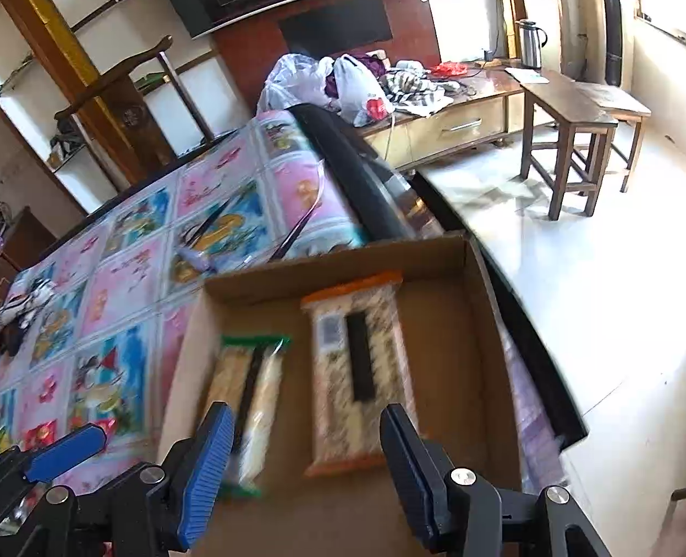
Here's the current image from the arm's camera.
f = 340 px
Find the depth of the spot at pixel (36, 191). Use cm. 117.6 centimetres.
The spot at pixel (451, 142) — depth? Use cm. I'd estimate 146.4 centimetres.
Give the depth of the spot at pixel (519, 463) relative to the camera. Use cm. About 12.5 centimetres.
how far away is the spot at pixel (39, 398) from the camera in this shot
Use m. That's 0.284 metres.
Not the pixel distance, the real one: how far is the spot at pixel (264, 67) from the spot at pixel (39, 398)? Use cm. It's about 153.7 centimetres.
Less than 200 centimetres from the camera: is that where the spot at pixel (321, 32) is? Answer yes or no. yes
